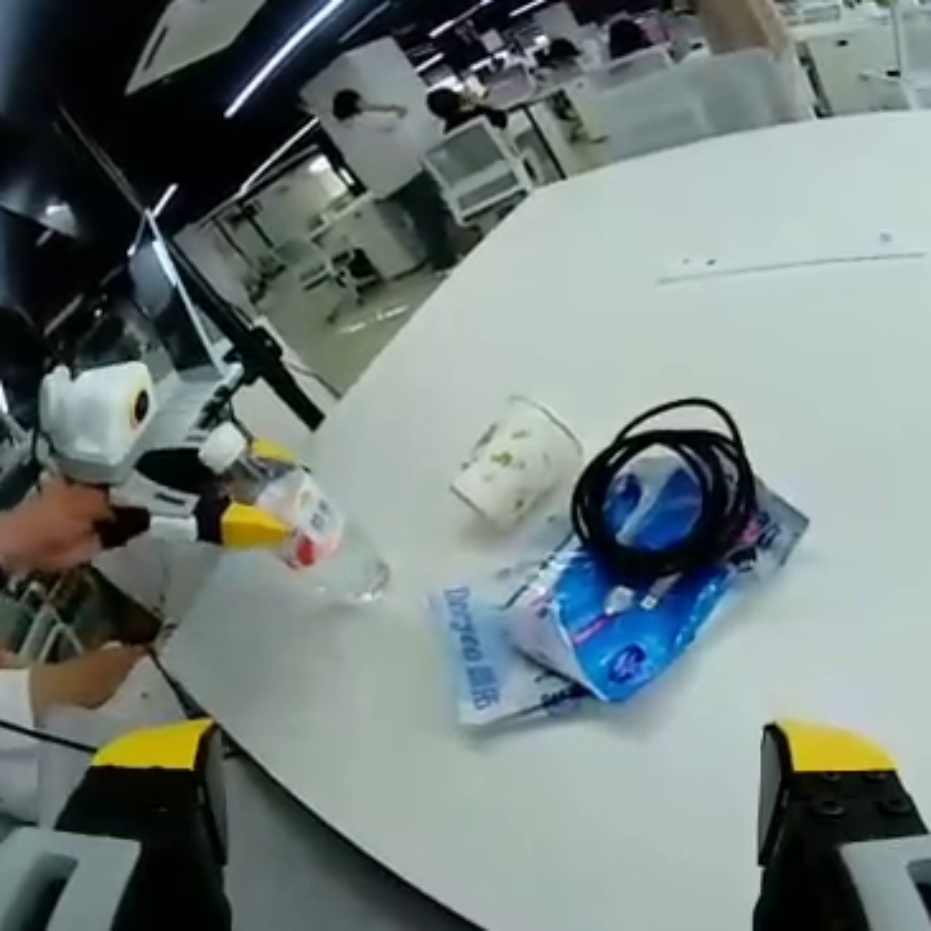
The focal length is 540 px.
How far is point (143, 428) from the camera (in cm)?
31.9
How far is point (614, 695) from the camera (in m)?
0.24
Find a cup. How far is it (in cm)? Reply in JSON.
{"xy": [530, 448], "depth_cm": 35.7}
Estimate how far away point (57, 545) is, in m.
0.31
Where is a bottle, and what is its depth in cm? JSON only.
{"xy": [331, 550], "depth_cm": 36.9}
